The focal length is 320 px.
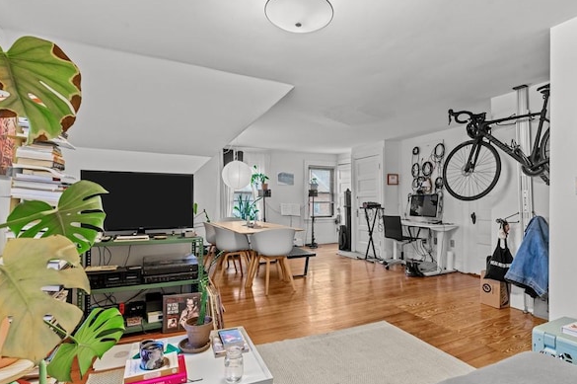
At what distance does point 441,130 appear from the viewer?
17.0 feet

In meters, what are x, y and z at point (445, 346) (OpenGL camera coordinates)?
(1.21, -1.19, -2.40)

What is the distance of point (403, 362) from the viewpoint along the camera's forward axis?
218 cm

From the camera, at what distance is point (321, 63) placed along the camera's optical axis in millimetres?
2634

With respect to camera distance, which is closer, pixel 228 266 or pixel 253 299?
pixel 253 299

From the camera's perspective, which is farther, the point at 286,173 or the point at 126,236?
the point at 286,173

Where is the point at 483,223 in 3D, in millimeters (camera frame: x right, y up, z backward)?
(2831, -458, -4546)

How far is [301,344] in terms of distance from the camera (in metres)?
2.48

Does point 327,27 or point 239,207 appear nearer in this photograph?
point 327,27

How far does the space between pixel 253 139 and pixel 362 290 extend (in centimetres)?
342

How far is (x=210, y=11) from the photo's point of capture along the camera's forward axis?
1917 millimetres

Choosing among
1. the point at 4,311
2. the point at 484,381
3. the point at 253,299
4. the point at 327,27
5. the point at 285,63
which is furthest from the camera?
the point at 253,299

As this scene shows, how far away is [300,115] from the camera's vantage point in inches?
170

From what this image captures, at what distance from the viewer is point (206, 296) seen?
5.59ft

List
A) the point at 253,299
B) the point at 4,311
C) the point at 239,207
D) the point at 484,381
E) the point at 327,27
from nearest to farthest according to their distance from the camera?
the point at 4,311 → the point at 484,381 → the point at 327,27 → the point at 253,299 → the point at 239,207

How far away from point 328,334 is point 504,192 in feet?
8.49

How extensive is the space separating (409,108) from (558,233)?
2275mm

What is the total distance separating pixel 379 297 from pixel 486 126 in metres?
2.18

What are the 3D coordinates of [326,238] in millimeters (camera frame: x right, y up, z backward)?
(989, -1186, -8091)

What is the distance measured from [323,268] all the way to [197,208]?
2.67 meters

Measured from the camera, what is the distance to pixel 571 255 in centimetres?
201

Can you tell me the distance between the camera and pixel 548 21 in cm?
204

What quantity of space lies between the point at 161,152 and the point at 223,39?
2.13 meters
